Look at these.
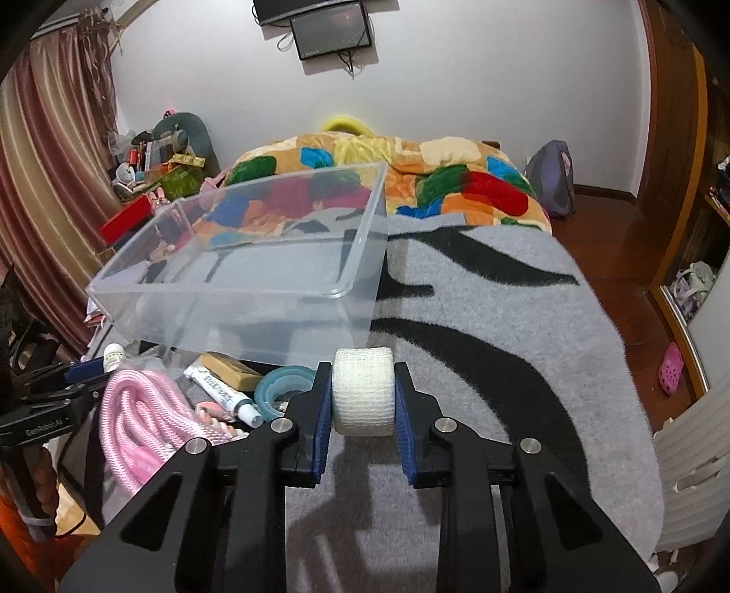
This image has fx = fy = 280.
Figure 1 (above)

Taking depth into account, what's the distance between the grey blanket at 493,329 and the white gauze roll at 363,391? 104 mm
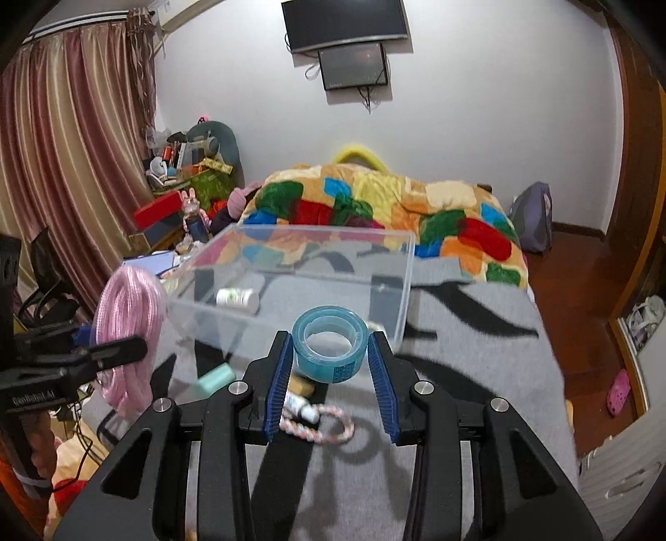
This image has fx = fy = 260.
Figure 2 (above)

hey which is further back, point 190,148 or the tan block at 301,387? Point 190,148
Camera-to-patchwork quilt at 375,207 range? 822 mm
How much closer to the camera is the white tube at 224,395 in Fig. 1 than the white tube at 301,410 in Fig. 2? 36 mm
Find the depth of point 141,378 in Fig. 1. 137 mm
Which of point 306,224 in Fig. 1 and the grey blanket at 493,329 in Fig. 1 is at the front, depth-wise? The grey blanket at 493,329 in Fig. 1
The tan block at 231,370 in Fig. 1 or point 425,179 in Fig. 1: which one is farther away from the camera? Point 425,179 in Fig. 1
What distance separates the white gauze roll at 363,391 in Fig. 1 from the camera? 109 mm
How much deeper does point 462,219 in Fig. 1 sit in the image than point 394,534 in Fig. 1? 367 mm
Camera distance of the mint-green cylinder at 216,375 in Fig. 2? 219 mm
